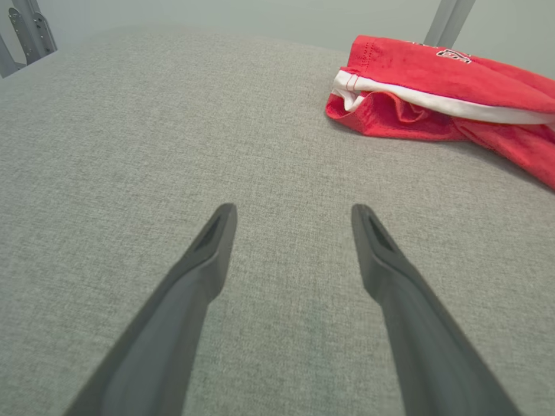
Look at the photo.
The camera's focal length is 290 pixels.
Prompt: Along the viewing direction, how far away is the garment at <474, 105>?
[A] 42.7 cm
[B] 20.3 cm
[C] 9.7 cm
Response: B

Prompt: Which is the more faraway one, the point at <218, 89> or the point at <467, 281>?
[A] the point at <467, 281>
[B] the point at <218, 89>
Response: B

Prompt: Order the point at <443, 147> and the point at <49, 45> by distance to the camera: which is closest?
[A] the point at <443, 147>
[B] the point at <49, 45>
Response: A

Prompt: distance from camera to the point at <148, 147>?
[A] 20.2 cm
[B] 30.4 cm
Response: A

Prompt: How far is the point at <148, 147> located from the garment at <474, 105>?
[A] 11.4 cm
[B] 23.7 cm
Response: B

Prompt: camera to the point at <539, 404> distance pls
[A] 27.9 cm
[B] 60.9 cm
[C] 12.8 cm
[D] 5.8 cm
Response: C

Prompt: From where this photo was taken, how far away is the point at <336, 223>?
[A] 25.6 cm
[B] 17.5 cm
[C] 11.9 cm
[D] 37.5 cm
Response: B

